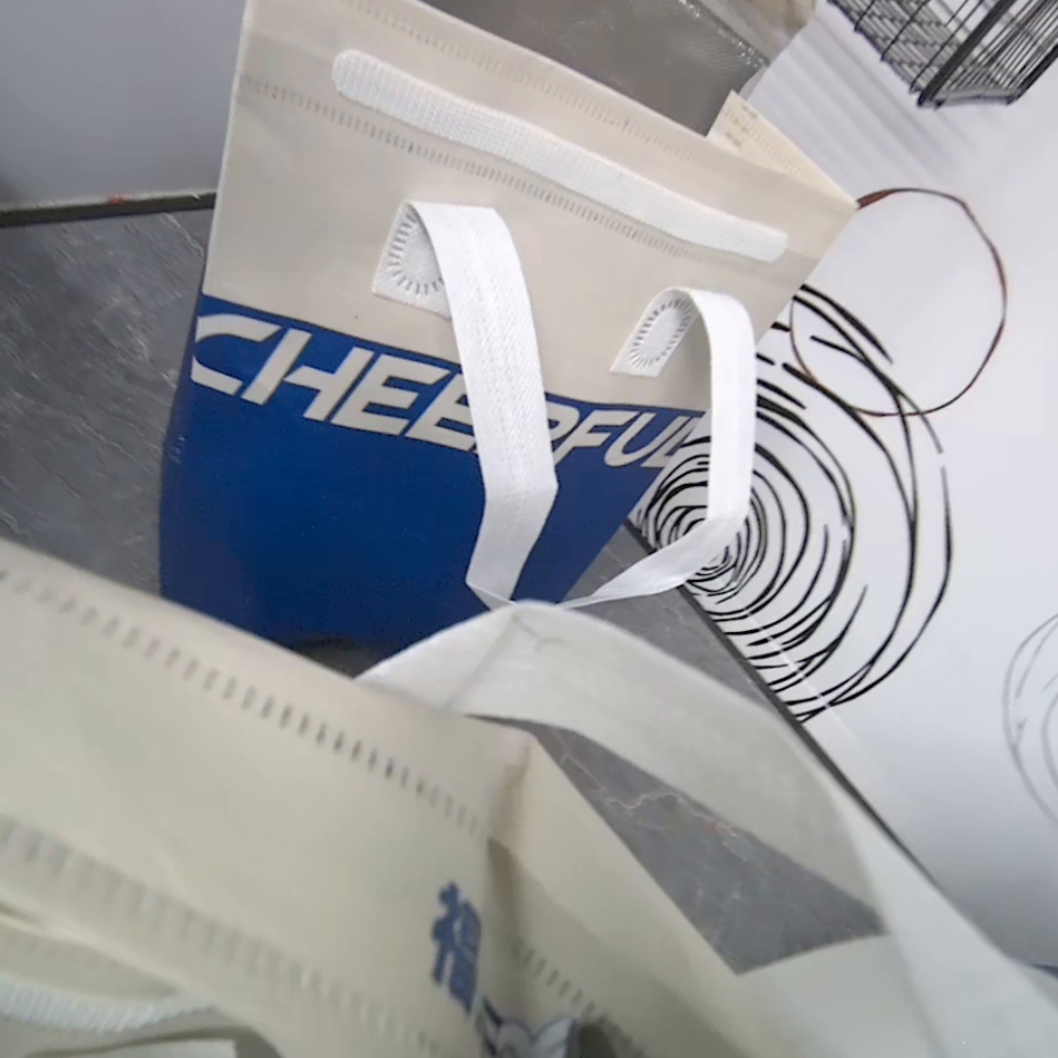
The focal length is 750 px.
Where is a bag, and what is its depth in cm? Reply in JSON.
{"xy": [457, 205], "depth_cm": 20.4}
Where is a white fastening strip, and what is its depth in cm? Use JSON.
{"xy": [376, 85], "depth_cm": 17.6}
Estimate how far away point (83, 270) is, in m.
0.436
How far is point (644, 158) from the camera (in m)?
0.208
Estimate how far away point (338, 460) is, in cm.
26.1
